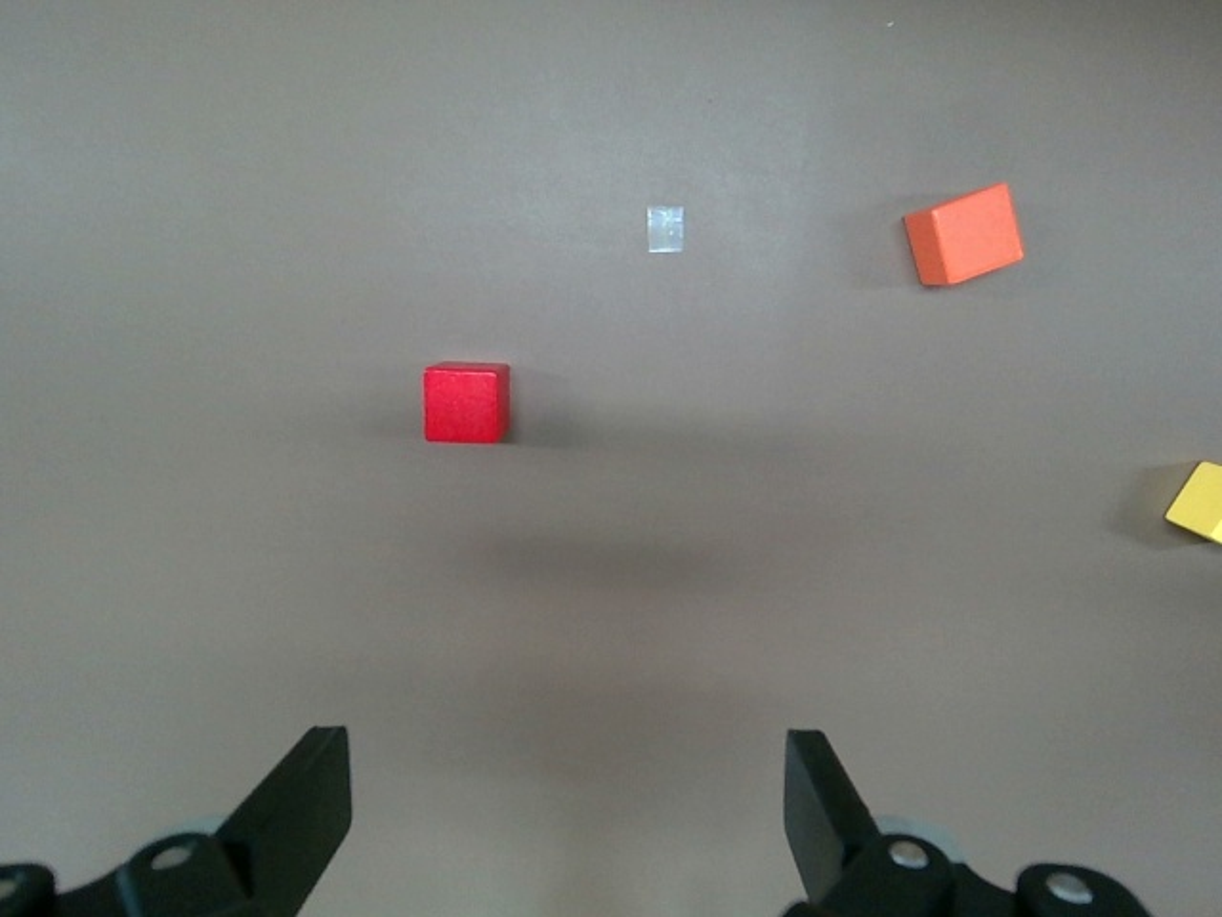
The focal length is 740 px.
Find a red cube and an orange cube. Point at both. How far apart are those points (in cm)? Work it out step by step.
Red cube: at (464, 392), depth: about 49.0 cm
Orange cube: at (965, 237), depth: about 46.5 cm
Gap in the image plane: about 33.5 cm
Depth gap = 49.0 - 46.5 = 2.5 cm
Straight-line distance = sqrt(gap in the image plane^2 + depth gap^2) = sqrt(33.5^2 + 2.5^2) = 33.6 cm
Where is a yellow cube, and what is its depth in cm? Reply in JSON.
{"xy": [1194, 511], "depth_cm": 53.8}
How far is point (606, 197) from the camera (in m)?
0.509
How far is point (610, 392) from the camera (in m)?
0.540
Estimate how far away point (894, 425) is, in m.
0.543
